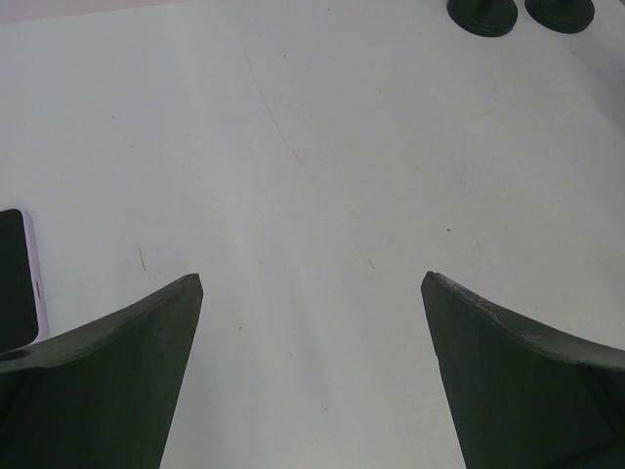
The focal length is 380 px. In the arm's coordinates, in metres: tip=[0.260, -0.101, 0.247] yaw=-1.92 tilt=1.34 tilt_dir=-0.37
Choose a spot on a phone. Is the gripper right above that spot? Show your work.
Phone: pixel (22, 307)
Spot straight below the gripper: (291, 366)
Error right in the picture ≈ -0.249 m
Error up in the picture ≈ 0.048 m
Picture right, in the arm's axes = (cos(yaw), sin(yaw)) = (cos(-1.92), sin(-1.92)) = (-0.342, -0.940)
Picture up, in the arm's axes = (-sin(yaw), cos(yaw)) = (0.940, -0.342)
Move = error right × picture right + error up × picture up = -0.249 × (-0.342, -0.940) + 0.048 × (0.940, -0.342) = (0.130, 0.218) m
Target = tip + move = (0.260, -0.101) + (0.130, 0.218) = (0.390, 0.117) m
Distance to move = √(0.130² + 0.218²) = 0.254 m
Lined up (within 0.02 m)? 0.254 ≥ 0.02, so no
